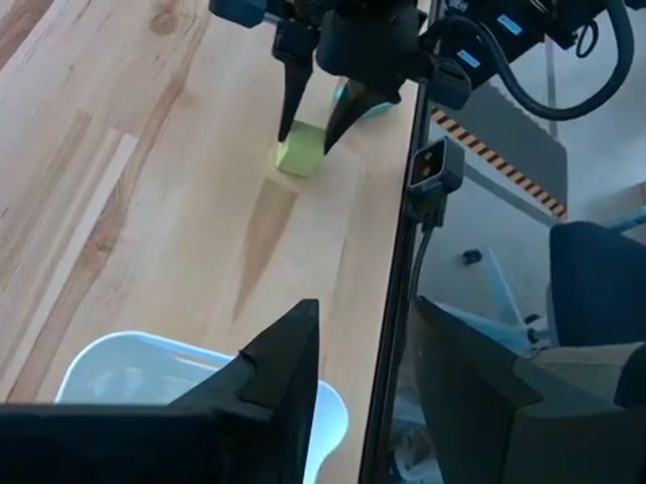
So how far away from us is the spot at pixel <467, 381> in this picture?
0.073 meters.
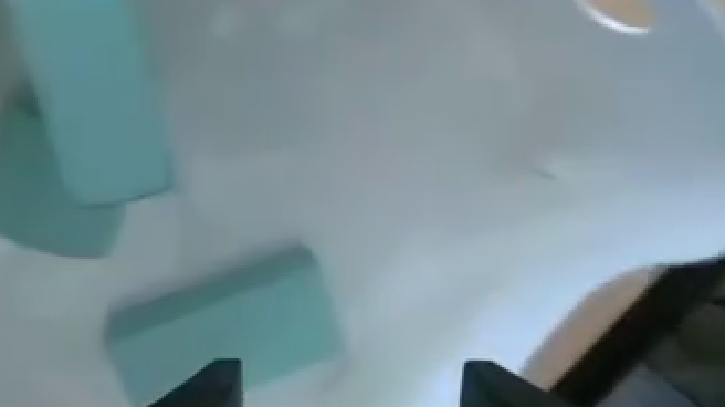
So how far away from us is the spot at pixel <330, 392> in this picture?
0.216 meters.
